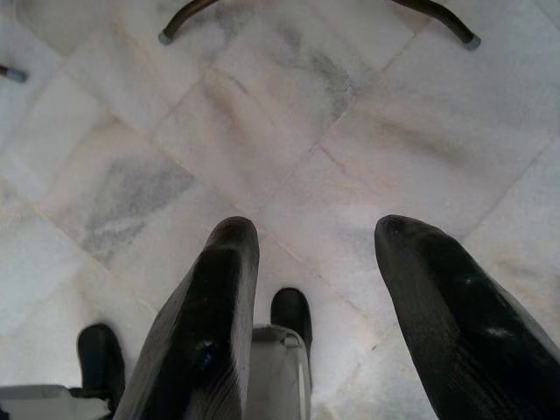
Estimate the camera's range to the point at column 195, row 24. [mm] 750 millimetres
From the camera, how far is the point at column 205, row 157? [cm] 70.1 centimetres
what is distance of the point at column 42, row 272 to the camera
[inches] 27.5 inches
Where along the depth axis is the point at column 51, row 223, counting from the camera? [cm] 71.2 centimetres
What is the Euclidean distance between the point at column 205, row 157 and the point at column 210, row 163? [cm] 1.6 centimetres
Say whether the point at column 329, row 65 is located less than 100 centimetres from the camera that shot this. Yep
